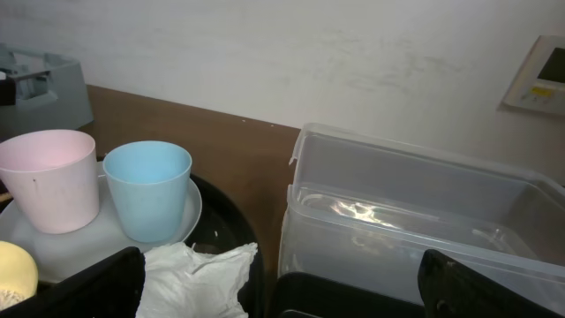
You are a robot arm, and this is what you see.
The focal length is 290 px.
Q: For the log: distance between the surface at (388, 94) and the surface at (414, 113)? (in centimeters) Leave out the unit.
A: 6.6
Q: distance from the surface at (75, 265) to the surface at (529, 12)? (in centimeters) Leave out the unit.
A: 71.5
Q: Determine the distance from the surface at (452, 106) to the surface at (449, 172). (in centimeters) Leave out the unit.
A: 23.8
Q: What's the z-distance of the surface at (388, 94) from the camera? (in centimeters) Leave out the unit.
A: 56.4
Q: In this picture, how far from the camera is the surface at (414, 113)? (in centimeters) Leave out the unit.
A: 57.4
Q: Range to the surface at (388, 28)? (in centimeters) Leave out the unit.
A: 50.9
